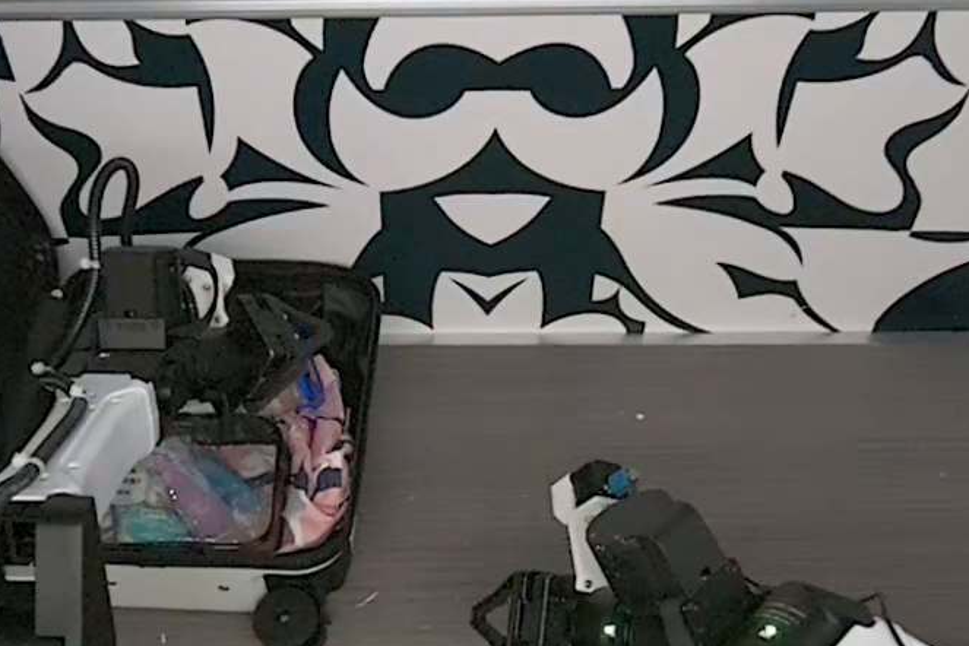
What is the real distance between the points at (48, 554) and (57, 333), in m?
0.580
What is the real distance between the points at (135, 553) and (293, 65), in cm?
47.2
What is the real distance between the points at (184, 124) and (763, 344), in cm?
67.1
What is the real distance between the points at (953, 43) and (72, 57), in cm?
82.4
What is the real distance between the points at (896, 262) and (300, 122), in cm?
66.1
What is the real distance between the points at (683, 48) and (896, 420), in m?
0.478
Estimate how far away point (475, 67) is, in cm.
103.5
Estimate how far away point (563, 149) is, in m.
1.111
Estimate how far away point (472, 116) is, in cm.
108.3
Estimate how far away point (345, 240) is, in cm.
118.1
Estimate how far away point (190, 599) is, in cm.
99.8
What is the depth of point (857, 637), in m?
0.582
